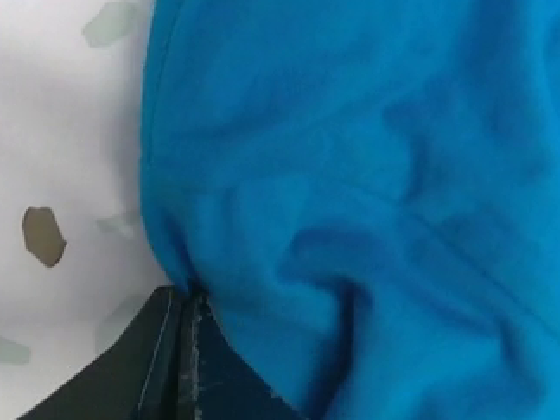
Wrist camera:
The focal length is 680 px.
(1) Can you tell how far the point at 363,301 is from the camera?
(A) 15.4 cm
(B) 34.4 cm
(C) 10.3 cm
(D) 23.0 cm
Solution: (A)
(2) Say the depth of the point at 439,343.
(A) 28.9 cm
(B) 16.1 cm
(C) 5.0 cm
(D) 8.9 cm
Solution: (B)
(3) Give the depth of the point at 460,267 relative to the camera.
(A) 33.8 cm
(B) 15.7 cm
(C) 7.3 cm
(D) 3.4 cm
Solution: (B)
